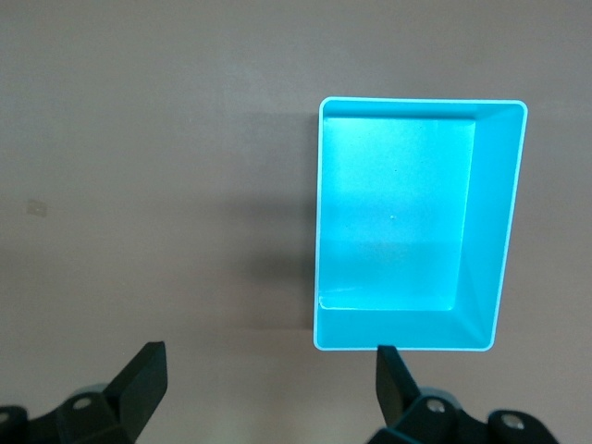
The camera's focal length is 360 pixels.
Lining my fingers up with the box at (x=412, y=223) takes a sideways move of 18.7 cm to the right.
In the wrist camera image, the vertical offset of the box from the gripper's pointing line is 1.6 cm up.
